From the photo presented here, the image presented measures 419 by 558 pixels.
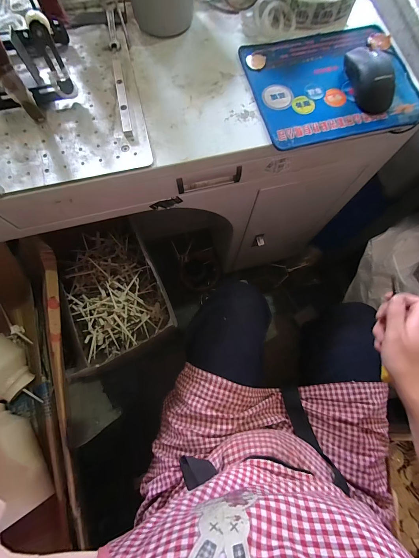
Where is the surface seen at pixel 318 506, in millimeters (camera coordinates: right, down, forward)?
(100, 210, 241)

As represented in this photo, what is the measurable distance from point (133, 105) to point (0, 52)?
0.531 ft

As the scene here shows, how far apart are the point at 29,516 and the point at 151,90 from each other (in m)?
0.803

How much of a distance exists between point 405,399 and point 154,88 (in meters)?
0.591

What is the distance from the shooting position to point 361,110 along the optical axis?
0.408m

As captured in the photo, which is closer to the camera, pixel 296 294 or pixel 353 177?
pixel 353 177

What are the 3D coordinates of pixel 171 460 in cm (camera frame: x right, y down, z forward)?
(-6.6, 31.3, 45.1)

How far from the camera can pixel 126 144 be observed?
15.02 inches

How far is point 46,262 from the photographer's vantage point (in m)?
0.572

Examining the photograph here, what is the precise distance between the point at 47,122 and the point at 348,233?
2.995 feet

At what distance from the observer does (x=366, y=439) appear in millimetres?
439

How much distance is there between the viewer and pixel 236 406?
45.1cm

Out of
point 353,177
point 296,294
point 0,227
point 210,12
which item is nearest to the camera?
point 0,227

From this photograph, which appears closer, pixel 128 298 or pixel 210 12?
pixel 210 12

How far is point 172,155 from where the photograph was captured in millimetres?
385

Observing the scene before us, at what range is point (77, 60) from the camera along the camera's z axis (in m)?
0.420

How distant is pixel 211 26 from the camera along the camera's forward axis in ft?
1.504

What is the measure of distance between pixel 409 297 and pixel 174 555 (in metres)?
0.420

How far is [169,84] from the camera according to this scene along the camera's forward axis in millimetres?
421

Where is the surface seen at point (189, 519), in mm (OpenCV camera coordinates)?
(-17, 206, 224)

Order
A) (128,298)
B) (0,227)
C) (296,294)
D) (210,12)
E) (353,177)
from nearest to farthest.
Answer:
(0,227)
(210,12)
(353,177)
(128,298)
(296,294)

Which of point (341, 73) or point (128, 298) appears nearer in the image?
point (341, 73)

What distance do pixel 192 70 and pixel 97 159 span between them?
223mm
